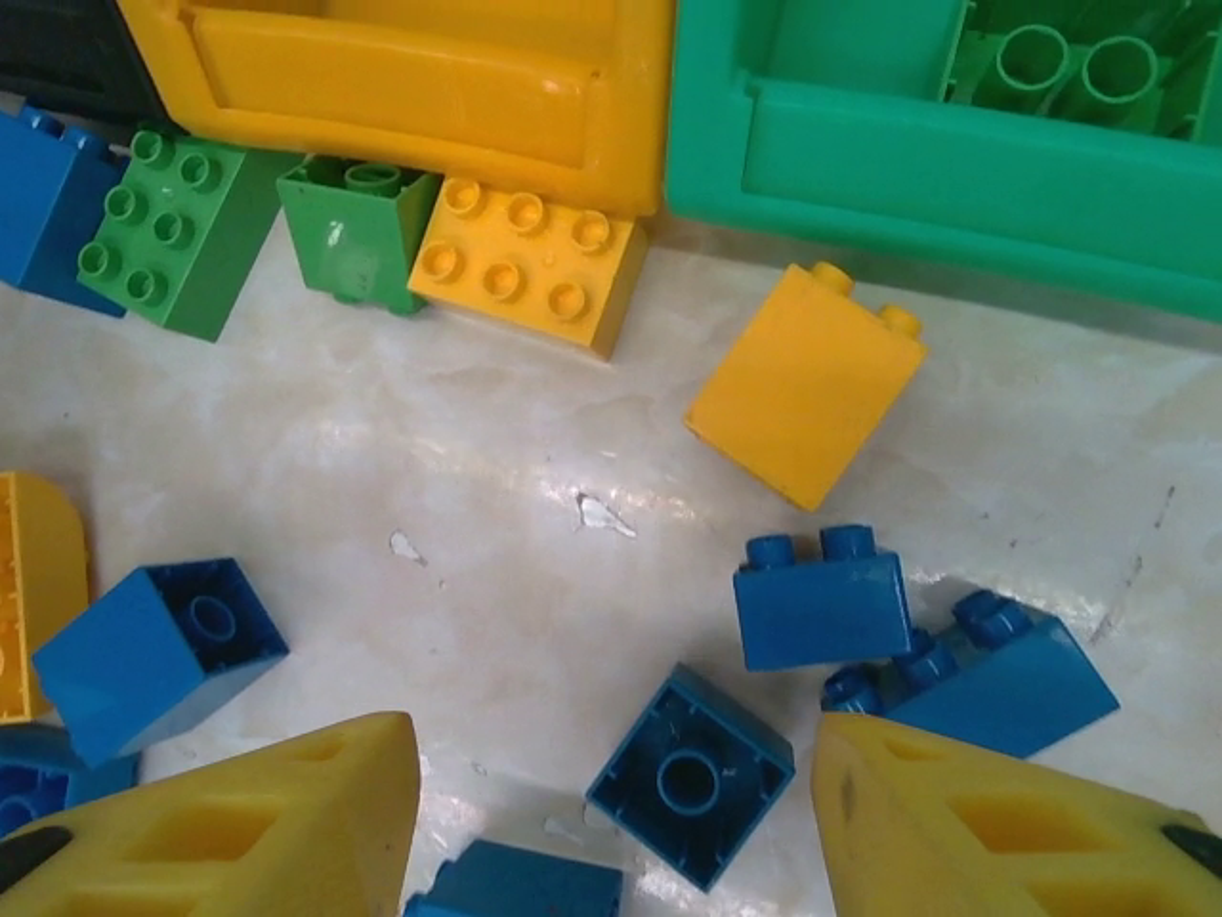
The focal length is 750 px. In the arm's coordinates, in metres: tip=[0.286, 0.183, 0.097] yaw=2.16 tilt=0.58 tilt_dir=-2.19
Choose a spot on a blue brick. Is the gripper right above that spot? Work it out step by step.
Blue brick: pixel (697, 772)
Where the gripper would land: (696, 647)
Gap right in the picture ≈ 0.001 m
Gap up in the picture ≈ -0.025 m
Picture right, in the arm's axes = (cos(yaw), sin(yaw)) = (cos(2.16), sin(2.16)) = (-0.556, 0.831)
Picture up, in the arm's axes = (-sin(yaw), cos(yaw)) = (-0.831, -0.556)
Move = gap right × picture right + gap up × picture up = 0.001 × (-0.556, 0.831) + (-0.025) × (-0.831, -0.556) = (0.020, 0.015) m
Goal = tip + move = (0.286, 0.183) + (0.020, 0.015) = (0.306, 0.198) m
Distance to move = √(0.020² + 0.015²) = 0.025 m
Lined up (within 0.02 m)? 0.025 ≥ 0.02, so no
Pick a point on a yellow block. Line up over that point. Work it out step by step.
Yellow block: pixel (812, 377)
Where the gripper would land: (696, 647)
Gap right in the picture ≈ 0.027 m
Gap up in the picture ≈ 0.057 m
Picture right, in the arm's axes = (cos(yaw), sin(yaw)) = (cos(2.16), sin(2.16)) = (-0.556, 0.831)
Picture up, in the arm's axes = (-sin(yaw), cos(yaw)) = (-0.831, -0.556)
Move = gap right × picture right + gap up × picture up = 0.027 × (-0.556, 0.831) + 0.057 × (-0.831, -0.556) = (-0.062, -0.009) m
Goal = tip + move = (0.286, 0.183) + (-0.062, -0.009) = (0.224, 0.174) m
Distance to move = √((-0.062)² + (-0.009)²) = 0.063 m
Lined up to begin with (within 0.02 m)? 0.063 ≥ 0.02, so no
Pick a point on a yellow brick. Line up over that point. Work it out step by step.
Yellow brick: pixel (548, 268)
Where the gripper would land: (696, 647)
Gap right in the picture ≈ -0.030 m
Gap up in the picture ≈ 0.086 m
Picture right, in the arm's axes = (cos(yaw), sin(yaw)) = (cos(2.16), sin(2.16)) = (-0.556, 0.831)
Picture up, in the arm's axes = (-sin(yaw), cos(yaw)) = (-0.831, -0.556)
Move = gap right × picture right + gap up × picture up = -0.030 × (-0.556, 0.831) + 0.086 × (-0.831, -0.556) = (-0.055, -0.073) m
Goal = tip + move = (0.286, 0.183) + (-0.055, -0.073) = (0.231, 0.110) m
Distance to move = √((-0.055)² + (-0.073)²) = 0.091 m
Lined up to begin with (within 0.02 m)? 0.091 ≥ 0.02, so no
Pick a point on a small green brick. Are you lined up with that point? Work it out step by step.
Small green brick: pixel (172, 253)
Where the gripper would land: (696, 647)
Gap right in the picture ≈ -0.130 m
Gap up in the picture ≈ 0.098 m
Picture right, in the arm's axes = (cos(yaw), sin(yaw)) = (cos(2.16), sin(2.16)) = (-0.556, 0.831)
Picture up, in the arm's axes = (-sin(yaw), cos(yaw)) = (-0.831, -0.556)
Move = gap right × picture right + gap up × picture up = -0.130 × (-0.556, 0.831) + 0.098 × (-0.831, -0.556) = (-0.009, -0.163) m
Goal = tip + move = (0.286, 0.183) + (-0.009, -0.163) = (0.277, 0.020) m
Distance to move = √((-0.009)² + (-0.163)²) = 0.163 m
Lined up (within 0.02 m)? 0.163 ≥ 0.02, so no
